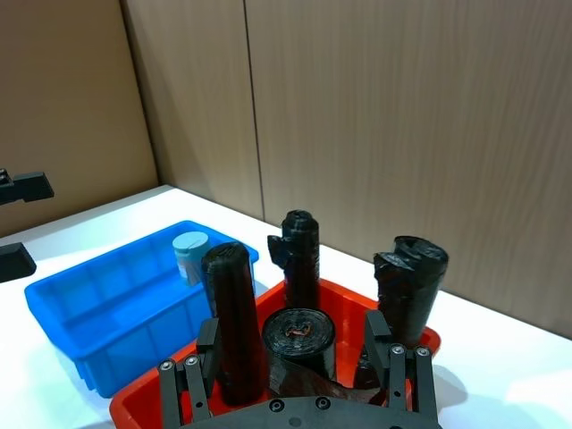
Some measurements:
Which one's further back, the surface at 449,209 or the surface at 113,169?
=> the surface at 113,169
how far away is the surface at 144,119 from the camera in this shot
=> ~89.9 centimetres
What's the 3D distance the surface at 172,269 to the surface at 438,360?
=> ~40.1 centimetres
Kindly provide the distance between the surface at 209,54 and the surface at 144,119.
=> ~32.9 centimetres
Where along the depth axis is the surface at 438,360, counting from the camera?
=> ~38.7 centimetres
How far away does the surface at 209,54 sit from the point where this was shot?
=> ~66.0 centimetres
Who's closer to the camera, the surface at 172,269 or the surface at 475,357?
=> the surface at 475,357
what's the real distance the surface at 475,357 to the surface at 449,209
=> ~17.6 centimetres
